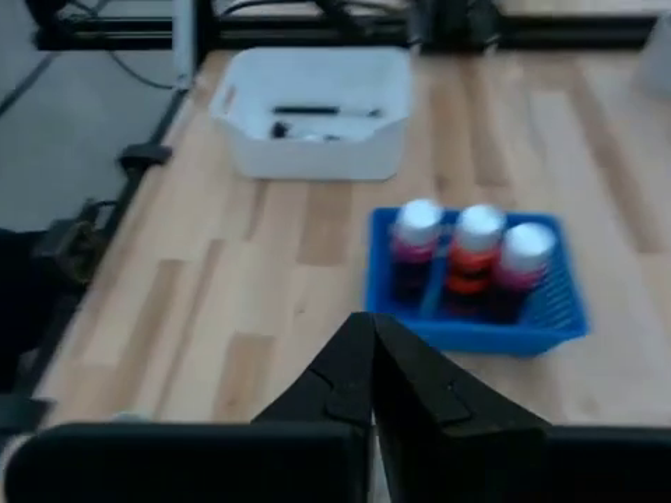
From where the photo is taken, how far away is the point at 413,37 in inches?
25.51

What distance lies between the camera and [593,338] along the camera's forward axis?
36.9 cm

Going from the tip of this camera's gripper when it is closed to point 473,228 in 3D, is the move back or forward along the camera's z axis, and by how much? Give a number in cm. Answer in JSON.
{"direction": "forward", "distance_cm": 20.5}

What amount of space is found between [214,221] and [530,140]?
1.221 ft

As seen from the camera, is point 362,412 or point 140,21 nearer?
point 362,412

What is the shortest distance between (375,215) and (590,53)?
0.500 meters

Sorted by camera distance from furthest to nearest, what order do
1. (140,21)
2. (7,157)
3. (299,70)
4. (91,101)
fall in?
(91,101) > (7,157) > (140,21) > (299,70)

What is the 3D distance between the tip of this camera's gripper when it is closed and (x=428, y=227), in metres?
0.219

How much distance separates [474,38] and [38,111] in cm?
223.0

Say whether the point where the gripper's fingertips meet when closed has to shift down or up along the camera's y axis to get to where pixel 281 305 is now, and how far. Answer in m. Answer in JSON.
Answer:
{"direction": "down", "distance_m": 0.028}

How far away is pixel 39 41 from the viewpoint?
2.330ft

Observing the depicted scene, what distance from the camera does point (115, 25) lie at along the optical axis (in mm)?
721

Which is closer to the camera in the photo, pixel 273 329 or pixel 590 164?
pixel 273 329

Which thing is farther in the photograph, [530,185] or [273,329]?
[530,185]

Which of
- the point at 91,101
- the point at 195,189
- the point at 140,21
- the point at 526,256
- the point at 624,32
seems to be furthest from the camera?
the point at 91,101

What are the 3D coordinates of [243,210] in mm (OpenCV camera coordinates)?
(-95, -43, 474)

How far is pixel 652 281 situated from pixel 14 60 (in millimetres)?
2906

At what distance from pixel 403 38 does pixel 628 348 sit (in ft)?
1.674

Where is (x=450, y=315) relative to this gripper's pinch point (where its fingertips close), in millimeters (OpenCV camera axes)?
(88, 34, 275)

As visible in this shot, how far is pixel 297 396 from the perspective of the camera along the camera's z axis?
0.065 meters

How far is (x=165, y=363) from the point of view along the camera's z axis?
365 millimetres

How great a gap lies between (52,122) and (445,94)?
2.113m

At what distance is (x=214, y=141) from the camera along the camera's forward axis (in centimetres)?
55.0

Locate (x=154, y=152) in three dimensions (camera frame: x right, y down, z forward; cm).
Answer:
(-21.1, -11.5, 52.7)

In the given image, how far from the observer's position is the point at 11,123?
6.815ft

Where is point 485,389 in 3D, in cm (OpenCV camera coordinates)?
(2.3, 2.1, 6.9)

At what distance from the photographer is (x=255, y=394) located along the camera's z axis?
0.347 metres
